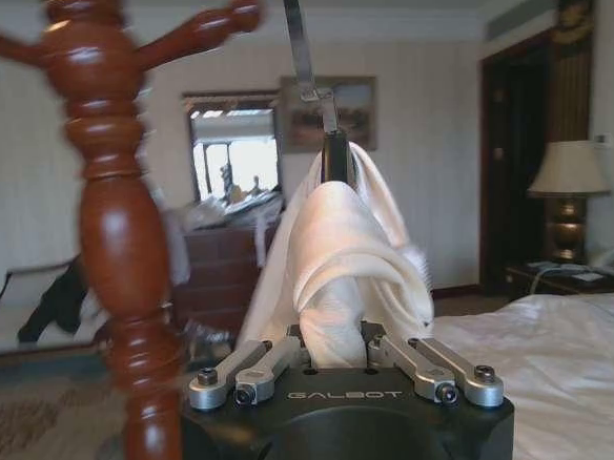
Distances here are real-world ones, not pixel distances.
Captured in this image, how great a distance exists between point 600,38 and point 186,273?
3.004 metres

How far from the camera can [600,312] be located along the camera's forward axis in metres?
1.491

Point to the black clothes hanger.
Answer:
[334, 157]

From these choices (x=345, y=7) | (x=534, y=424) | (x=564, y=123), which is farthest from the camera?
(x=345, y=7)

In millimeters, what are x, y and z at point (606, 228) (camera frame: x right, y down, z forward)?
(1823, -10, 2492)

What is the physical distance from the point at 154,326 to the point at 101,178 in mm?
148

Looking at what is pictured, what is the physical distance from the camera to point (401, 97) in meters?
3.563

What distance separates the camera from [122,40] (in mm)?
365

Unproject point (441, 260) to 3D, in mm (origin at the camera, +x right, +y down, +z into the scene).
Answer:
(1239, 287, 3812)

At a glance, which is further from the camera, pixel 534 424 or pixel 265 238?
pixel 265 238

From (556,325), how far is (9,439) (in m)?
2.615

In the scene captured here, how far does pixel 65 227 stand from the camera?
126.02 inches

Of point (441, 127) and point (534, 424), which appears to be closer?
point (534, 424)

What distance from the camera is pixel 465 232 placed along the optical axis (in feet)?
12.542

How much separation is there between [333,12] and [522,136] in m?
1.915

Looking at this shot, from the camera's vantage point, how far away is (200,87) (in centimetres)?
324.3

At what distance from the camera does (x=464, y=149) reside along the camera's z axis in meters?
3.729

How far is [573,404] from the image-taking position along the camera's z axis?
105.4 cm
